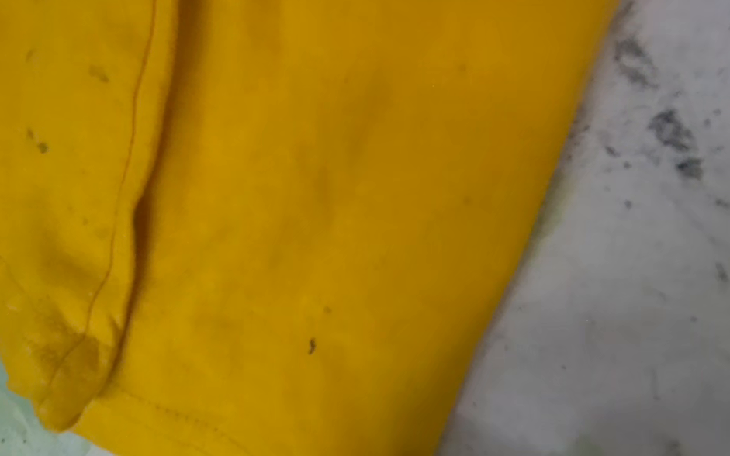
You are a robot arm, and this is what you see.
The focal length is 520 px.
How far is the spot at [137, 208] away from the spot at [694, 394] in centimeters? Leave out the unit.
12.5

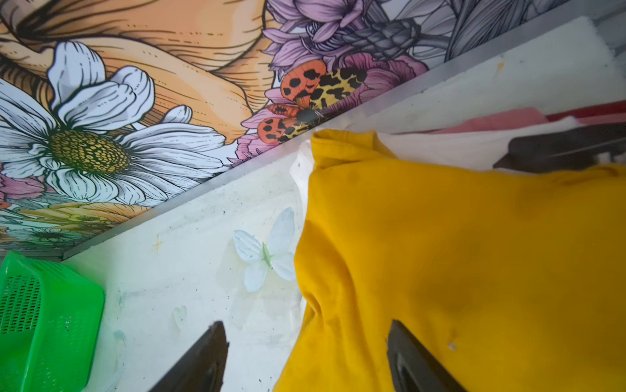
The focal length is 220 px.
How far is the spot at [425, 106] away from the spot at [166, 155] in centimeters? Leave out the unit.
33.0

